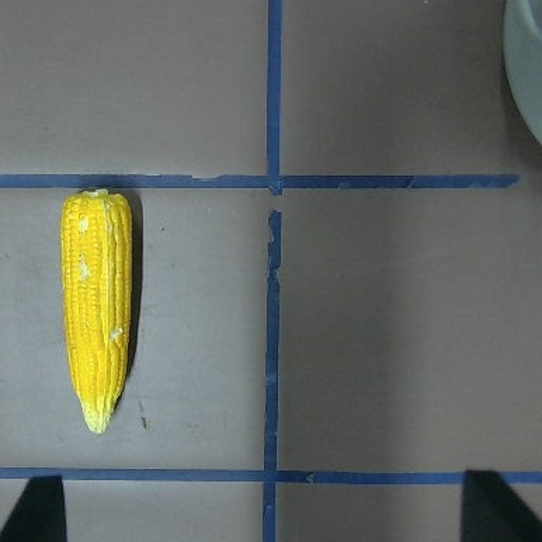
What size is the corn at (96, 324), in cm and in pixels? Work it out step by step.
Actual size ≈ 18.4 cm
Opposite edges: (96, 191), (96, 433)
Size in pixels = 433 - 191 = 242 px
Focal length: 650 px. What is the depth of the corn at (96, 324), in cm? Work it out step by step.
Distance from the camera = focal length * actual size / size in pixels = 650 * 18.4 / 242 = 49.4 cm
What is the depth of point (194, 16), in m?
0.48
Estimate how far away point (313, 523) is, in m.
0.53
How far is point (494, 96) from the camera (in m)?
0.48
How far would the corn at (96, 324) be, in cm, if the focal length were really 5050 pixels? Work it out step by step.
Distance from the camera = focal length * actual size / size in pixels = 5050 * 18.4 / 242 = 384.0 cm
